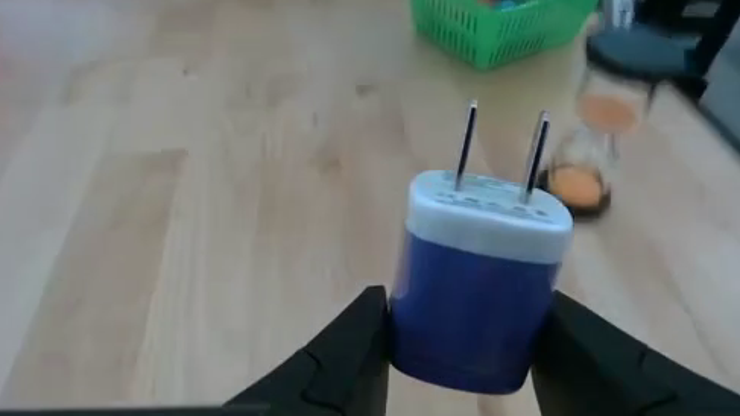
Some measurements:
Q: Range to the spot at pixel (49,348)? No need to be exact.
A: 0.21 meters
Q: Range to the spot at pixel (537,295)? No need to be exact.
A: 0.08 meters
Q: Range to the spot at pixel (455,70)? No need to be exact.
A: 0.39 meters
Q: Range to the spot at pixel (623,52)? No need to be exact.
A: 0.22 meters
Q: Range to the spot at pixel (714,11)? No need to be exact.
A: 0.56 meters
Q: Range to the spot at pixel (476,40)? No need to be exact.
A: 0.37 meters
